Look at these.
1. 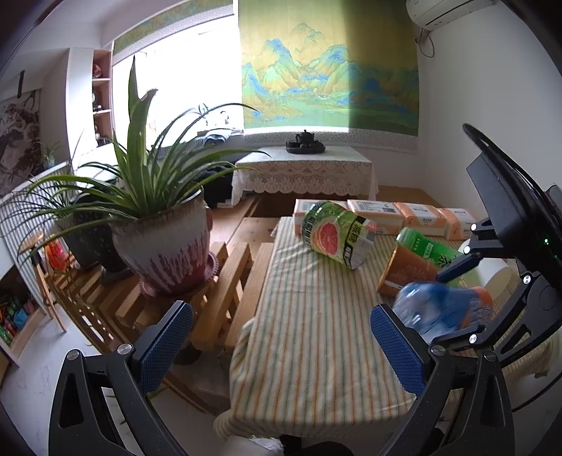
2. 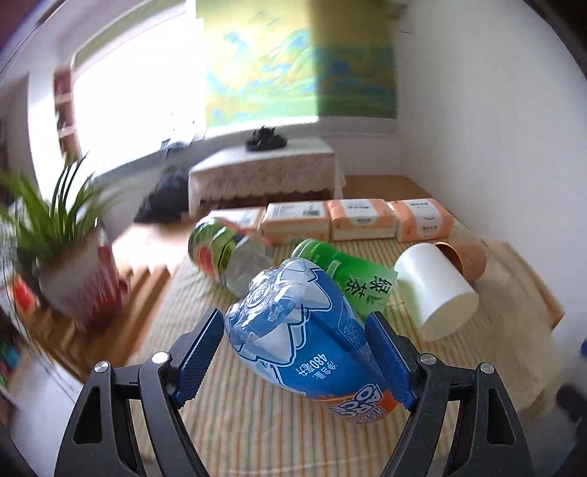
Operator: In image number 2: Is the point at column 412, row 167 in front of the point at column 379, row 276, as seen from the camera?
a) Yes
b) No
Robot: b
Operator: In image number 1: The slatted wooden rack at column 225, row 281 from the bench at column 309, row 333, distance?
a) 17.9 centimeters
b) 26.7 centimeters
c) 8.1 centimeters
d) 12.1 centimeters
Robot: a
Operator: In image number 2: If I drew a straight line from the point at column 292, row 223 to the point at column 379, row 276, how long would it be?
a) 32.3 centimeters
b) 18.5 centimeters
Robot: b
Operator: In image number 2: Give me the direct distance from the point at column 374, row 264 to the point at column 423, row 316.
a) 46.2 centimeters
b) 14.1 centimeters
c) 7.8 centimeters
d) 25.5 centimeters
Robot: c
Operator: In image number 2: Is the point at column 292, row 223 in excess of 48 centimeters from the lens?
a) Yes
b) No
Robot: b
